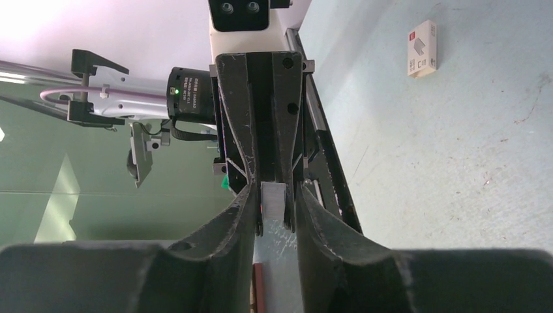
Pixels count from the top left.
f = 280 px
- the small white box aperture needed: 1.2 inches
- the small white box major axis length: 2.3 inches
- measured depth of the small white box: 12.2 inches
